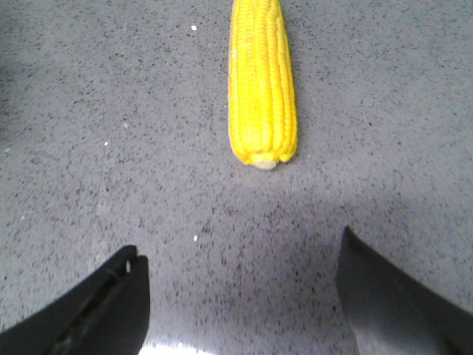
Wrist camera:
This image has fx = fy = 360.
**Question:** Are my finger tips less than 30 centimetres off from the corn?
**Answer:** yes

